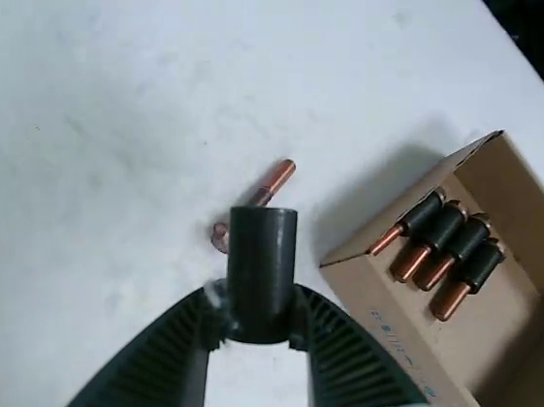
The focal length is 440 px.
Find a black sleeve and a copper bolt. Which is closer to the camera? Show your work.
Black sleeve: pixel (260, 261), depth ≈ 12.1 cm
Copper bolt: pixel (260, 194), depth ≈ 25.4 cm
Depths: 12.1 < 25.4
Closer to the camera: black sleeve
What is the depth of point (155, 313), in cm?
22.6
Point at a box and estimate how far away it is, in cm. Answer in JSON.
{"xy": [389, 290], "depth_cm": 21.7}
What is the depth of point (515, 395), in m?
0.273
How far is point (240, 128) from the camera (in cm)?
26.8
